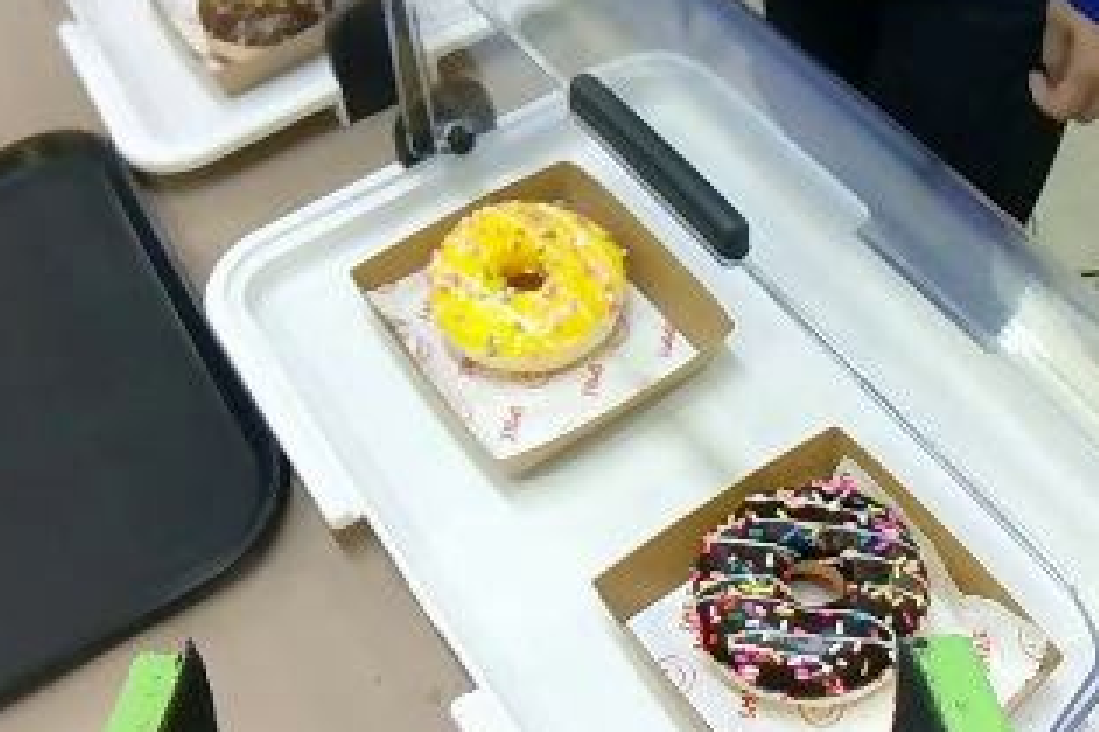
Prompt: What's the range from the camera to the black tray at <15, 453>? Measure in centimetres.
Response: about 57.7 centimetres

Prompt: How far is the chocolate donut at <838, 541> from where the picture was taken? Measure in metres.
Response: about 0.488 metres

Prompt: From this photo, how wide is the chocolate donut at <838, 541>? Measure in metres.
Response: about 0.091 metres

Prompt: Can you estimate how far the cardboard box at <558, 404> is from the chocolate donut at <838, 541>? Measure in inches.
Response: about 6.1 inches

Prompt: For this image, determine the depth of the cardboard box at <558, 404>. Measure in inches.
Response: about 22.8 inches

